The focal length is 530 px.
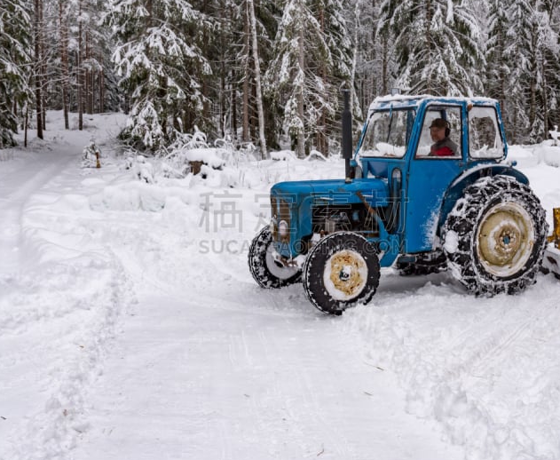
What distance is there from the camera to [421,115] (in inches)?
230

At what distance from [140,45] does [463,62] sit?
1057 centimetres

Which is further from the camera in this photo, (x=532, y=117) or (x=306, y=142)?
(x=532, y=117)

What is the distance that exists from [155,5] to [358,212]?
14.4 meters

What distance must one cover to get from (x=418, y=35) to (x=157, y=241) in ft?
39.3

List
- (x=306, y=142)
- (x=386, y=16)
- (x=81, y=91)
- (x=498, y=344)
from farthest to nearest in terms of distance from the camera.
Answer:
1. (x=81, y=91)
2. (x=306, y=142)
3. (x=386, y=16)
4. (x=498, y=344)

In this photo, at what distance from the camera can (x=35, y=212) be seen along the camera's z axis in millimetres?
10635

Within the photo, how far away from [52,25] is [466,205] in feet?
141

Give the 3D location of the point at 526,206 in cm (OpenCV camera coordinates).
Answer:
(286, -27, 605)

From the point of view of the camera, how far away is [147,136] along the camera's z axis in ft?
57.0

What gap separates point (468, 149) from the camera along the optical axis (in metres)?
6.04

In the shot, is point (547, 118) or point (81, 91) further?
point (81, 91)

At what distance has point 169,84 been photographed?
1735 cm

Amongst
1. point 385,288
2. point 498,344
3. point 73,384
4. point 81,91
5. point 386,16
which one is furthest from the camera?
point 81,91

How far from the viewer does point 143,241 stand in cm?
863

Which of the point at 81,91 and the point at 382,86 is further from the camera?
the point at 81,91

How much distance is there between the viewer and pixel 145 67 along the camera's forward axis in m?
17.0

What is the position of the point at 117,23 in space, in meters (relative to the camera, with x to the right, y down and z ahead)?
(-5.37, -6.84, 17.78)

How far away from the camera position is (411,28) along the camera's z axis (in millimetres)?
16981

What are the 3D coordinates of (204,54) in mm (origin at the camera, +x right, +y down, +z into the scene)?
(-2886, -6734, 20492)

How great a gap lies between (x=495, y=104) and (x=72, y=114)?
44.6 m

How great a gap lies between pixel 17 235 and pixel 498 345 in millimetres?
7730

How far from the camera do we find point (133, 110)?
58.9ft
